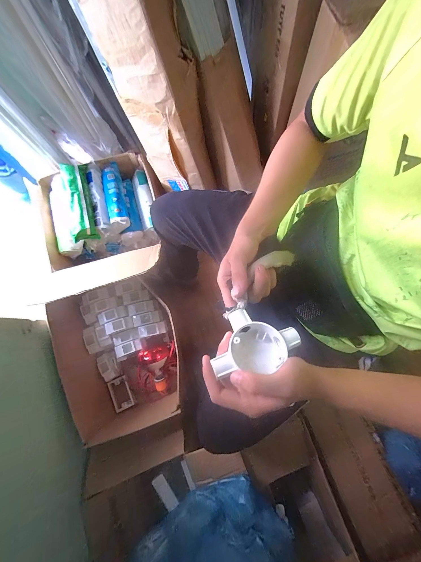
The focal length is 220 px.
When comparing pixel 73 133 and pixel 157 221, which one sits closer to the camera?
pixel 157 221

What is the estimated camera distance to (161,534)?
0.51 metres

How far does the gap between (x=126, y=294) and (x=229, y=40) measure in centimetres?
85.2

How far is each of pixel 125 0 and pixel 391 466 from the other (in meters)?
1.30

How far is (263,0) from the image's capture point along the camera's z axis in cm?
54.2

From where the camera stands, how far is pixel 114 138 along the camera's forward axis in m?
1.01

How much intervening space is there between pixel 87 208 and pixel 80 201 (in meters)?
0.03

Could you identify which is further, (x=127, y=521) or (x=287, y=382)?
(x=127, y=521)

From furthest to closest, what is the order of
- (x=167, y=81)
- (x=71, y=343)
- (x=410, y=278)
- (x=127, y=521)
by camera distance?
(x=71, y=343) > (x=127, y=521) > (x=167, y=81) > (x=410, y=278)

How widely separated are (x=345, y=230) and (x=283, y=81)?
1.787 ft

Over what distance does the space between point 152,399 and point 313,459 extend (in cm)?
58.5

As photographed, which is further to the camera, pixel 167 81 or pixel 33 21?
pixel 33 21

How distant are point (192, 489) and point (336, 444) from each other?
447mm

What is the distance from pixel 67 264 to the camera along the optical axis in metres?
0.95

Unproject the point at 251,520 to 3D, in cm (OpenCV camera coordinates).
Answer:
(9.7, 57.0, 52.2)

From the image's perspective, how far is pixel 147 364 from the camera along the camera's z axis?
788 mm

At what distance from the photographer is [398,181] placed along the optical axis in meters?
0.23

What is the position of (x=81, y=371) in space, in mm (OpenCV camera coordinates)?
(-499, 351, 848)

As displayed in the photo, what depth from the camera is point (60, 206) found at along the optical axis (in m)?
0.82

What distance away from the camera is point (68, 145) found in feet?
3.60

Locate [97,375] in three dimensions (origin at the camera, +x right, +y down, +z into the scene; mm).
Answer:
(-450, 376, 869)

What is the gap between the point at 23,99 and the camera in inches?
29.16

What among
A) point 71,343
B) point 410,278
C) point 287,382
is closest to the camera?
point 287,382
